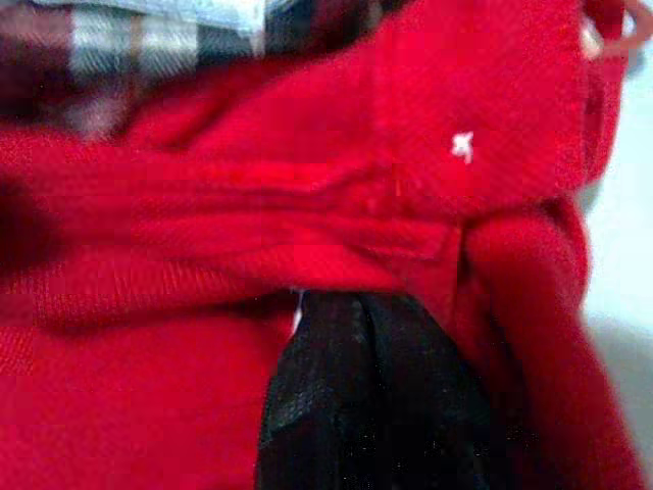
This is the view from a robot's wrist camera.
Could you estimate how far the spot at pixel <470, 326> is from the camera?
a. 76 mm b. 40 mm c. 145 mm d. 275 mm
a
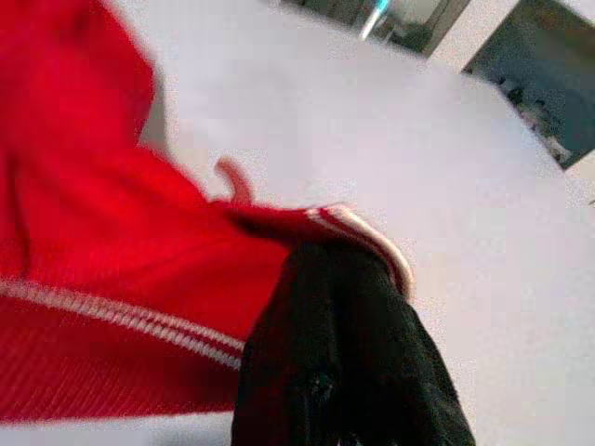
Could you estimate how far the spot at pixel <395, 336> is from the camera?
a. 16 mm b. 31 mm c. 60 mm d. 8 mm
c
